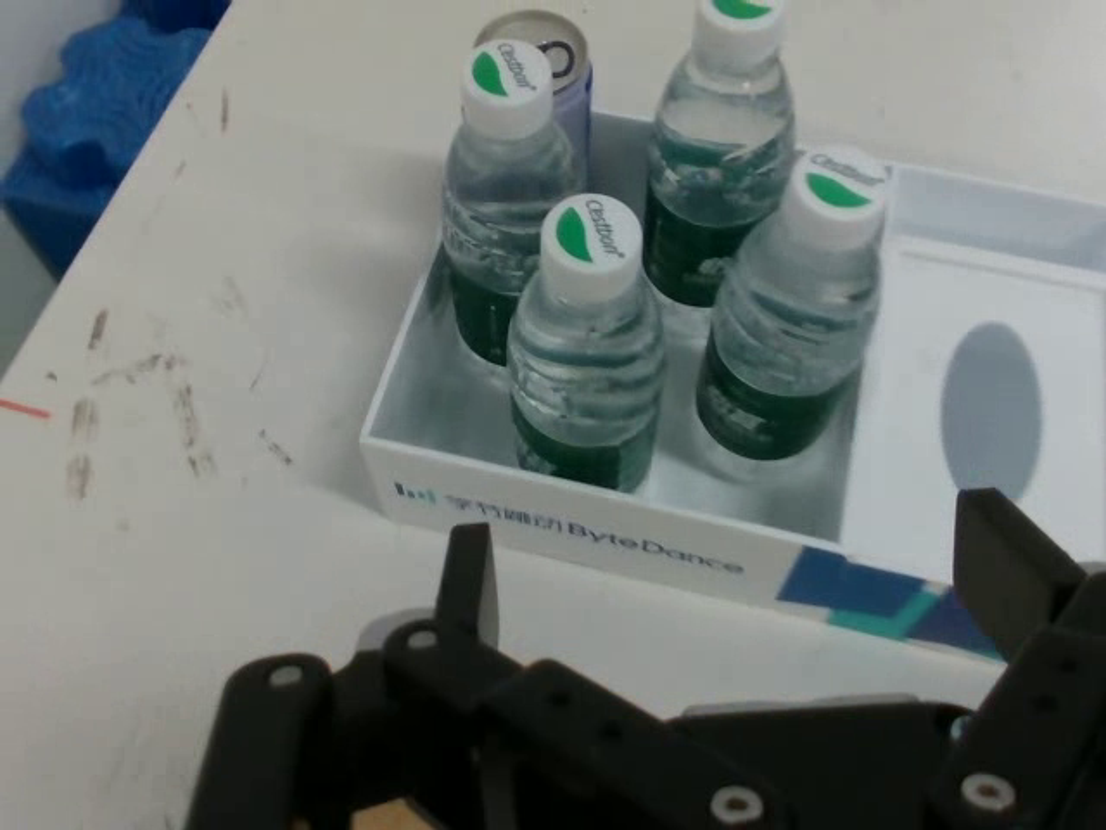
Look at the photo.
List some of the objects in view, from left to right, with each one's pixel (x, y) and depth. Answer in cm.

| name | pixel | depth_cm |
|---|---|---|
| blue plastic object | [56, 220] | 69.5 |
| blue plastic object | [87, 128] | 65.7 |
| clear plastic water bottle | [508, 161] | 37.4 |
| metal beverage can | [565, 47] | 43.8 |
| clear plastic water bottle | [586, 358] | 35.4 |
| clear plastic water bottle | [723, 142] | 40.6 |
| clear plastic water bottle | [795, 310] | 36.3 |
| white box | [987, 353] | 43.7 |

